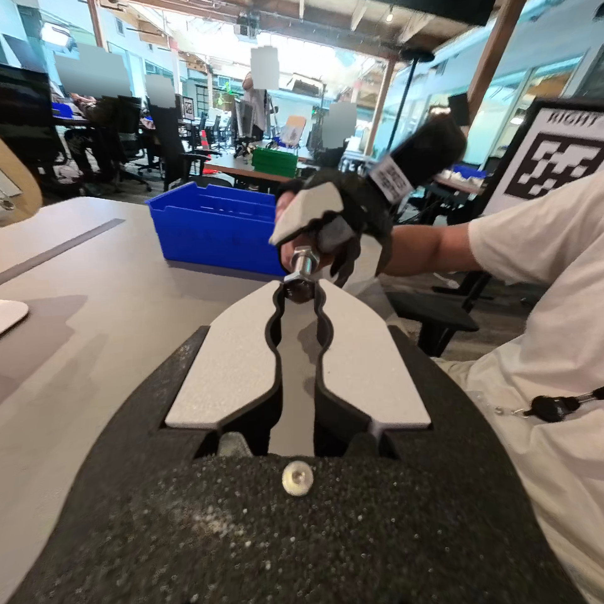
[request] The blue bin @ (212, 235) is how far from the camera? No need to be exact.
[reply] Roughly 17 inches
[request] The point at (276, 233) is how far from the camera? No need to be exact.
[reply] Roughly 7 inches
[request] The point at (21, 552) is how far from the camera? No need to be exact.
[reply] Roughly 6 inches
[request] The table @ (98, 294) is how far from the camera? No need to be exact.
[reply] Roughly 14 inches
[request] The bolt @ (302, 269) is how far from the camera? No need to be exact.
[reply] Roughly 5 inches
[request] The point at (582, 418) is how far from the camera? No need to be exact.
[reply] Roughly 12 inches
